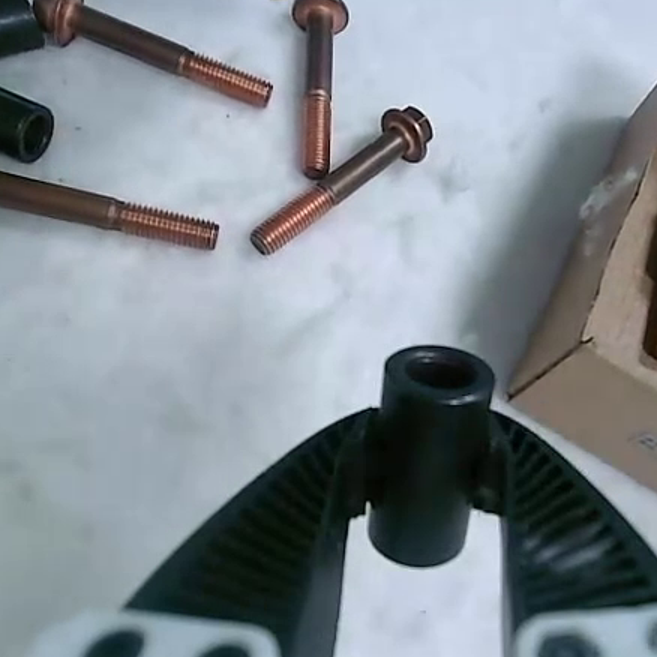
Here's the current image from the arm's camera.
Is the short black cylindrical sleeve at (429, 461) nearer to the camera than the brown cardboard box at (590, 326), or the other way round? The short black cylindrical sleeve is in front.
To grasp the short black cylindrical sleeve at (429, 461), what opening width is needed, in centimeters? Probably around 1.9cm.
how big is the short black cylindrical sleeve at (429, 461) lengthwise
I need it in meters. Probably 0.041m.
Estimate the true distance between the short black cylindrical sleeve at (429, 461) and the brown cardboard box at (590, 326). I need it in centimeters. Looks like 7.7cm.
